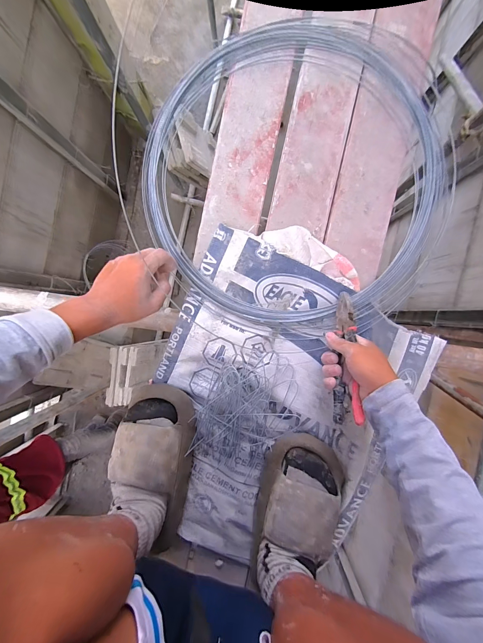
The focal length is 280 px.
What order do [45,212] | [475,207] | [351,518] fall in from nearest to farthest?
[351,518], [475,207], [45,212]

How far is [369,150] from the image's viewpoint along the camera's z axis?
18.60 inches

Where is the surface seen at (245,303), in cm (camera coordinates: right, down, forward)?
(0.7, -3.0, 47.9)

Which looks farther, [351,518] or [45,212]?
[45,212]

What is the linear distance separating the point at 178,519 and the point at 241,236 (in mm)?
499

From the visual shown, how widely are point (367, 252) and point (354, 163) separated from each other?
153mm

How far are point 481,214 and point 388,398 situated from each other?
1.318 meters

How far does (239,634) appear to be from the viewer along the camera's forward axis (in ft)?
0.914

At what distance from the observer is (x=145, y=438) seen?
43.2 centimetres

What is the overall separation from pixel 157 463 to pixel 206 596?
16.8cm

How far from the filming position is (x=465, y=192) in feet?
4.292

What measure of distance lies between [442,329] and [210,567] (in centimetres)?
125.1

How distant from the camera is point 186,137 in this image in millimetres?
1601

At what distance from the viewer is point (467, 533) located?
27.8cm

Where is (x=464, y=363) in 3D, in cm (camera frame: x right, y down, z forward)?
(42.5, 8.1, 53.0)

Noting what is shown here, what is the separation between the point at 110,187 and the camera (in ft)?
6.377

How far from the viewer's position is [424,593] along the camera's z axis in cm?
29.2

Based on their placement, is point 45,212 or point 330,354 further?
point 45,212

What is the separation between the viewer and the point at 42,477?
1.432 m

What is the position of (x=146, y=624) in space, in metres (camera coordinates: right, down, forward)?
(-0.080, 0.255, 0.234)

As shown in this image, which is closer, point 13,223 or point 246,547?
point 246,547

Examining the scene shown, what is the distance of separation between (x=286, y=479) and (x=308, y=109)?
23.98 inches

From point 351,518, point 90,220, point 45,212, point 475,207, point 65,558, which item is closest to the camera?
point 65,558
